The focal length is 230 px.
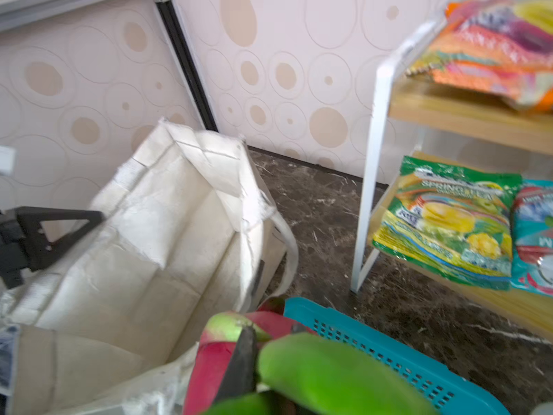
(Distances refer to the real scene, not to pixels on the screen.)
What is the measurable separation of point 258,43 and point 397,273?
560 millimetres

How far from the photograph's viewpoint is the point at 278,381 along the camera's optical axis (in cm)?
6.5

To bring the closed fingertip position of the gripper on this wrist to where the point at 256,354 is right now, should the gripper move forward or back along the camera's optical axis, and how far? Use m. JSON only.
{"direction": "back", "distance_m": 0.020}

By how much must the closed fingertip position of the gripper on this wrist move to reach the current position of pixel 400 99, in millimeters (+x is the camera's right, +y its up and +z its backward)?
(100, 130, -89)

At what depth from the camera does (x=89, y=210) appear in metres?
0.31

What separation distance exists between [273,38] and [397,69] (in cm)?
44.8

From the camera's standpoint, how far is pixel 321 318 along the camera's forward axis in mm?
314

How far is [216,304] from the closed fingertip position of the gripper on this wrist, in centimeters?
38.1

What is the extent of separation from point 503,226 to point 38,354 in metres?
0.45

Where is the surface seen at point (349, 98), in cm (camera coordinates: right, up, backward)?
(16.3, 22.9, -51.9)

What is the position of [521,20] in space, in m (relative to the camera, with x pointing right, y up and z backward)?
(0.139, 0.099, -0.131)

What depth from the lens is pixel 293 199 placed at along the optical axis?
0.59 metres

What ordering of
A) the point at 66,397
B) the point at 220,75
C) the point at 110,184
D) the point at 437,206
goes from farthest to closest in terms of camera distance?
1. the point at 220,75
2. the point at 110,184
3. the point at 437,206
4. the point at 66,397

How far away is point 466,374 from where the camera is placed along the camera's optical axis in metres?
0.33

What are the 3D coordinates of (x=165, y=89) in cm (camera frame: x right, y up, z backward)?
(-32.8, 32.5, -67.3)

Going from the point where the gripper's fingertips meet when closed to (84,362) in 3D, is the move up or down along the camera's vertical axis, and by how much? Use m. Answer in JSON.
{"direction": "down", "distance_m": 0.082}

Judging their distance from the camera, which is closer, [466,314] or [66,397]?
[66,397]

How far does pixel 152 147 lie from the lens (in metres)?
0.32

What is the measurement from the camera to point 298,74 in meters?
0.55

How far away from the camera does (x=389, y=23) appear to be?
1.297 feet

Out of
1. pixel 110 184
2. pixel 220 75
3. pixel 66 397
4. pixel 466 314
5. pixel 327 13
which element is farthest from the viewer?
pixel 220 75

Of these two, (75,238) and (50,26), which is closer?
(75,238)

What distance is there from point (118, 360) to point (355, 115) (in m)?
0.58

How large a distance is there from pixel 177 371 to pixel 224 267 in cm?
29.9

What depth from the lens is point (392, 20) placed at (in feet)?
1.28

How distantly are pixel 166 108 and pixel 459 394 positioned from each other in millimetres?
835

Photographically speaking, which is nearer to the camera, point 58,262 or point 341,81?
point 58,262
